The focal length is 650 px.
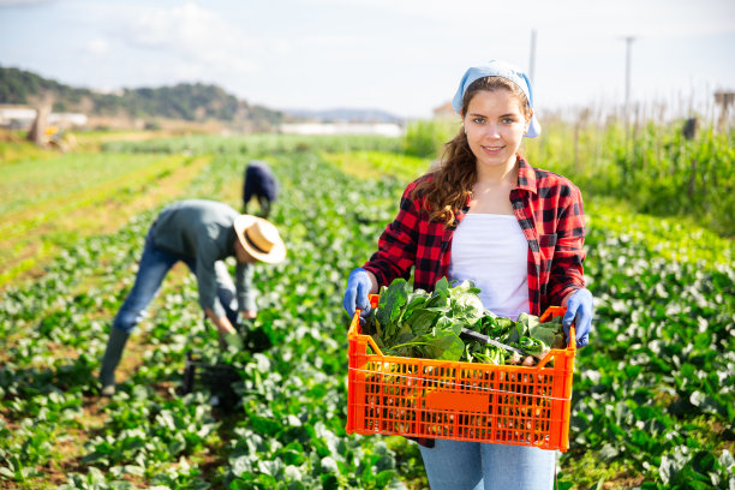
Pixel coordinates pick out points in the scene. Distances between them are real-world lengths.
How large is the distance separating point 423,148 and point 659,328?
85.3 ft

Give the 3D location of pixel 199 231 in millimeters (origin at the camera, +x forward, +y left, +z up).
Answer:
(4246, 1094, 90)

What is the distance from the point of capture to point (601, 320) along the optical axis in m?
5.51

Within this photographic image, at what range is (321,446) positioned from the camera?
3414mm

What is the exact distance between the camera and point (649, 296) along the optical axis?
587cm

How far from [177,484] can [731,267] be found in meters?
5.63

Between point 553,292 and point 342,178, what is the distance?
17054 millimetres

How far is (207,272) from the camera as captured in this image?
4211 mm

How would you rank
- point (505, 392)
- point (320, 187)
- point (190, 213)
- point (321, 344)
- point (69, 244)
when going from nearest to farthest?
point (505, 392), point (190, 213), point (321, 344), point (69, 244), point (320, 187)

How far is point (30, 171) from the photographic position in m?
28.1

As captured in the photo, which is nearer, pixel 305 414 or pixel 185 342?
pixel 305 414

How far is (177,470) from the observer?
3516 mm

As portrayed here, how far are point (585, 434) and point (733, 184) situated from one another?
8671 mm

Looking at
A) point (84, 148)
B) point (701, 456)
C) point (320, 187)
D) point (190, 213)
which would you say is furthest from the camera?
point (84, 148)

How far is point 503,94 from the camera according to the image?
2008 mm

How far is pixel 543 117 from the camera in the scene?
19344mm

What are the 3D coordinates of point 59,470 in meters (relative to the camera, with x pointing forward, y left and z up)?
(3.82, 1.81, -1.32)

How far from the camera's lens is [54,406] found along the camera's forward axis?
4355mm

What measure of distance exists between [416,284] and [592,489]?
4.18 ft

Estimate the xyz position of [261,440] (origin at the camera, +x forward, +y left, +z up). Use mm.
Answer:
(3535, 578, -1061)

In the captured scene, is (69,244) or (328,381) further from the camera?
(69,244)

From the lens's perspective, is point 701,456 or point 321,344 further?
point 321,344

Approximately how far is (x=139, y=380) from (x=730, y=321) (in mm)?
4560
